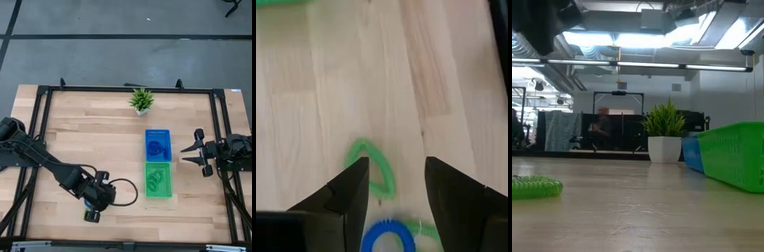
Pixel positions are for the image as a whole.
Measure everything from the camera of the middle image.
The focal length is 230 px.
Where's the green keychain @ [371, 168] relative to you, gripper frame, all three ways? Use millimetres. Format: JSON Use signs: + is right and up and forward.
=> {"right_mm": -9, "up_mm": -50, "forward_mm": 87}
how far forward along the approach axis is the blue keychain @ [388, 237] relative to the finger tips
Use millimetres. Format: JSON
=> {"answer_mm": 58}
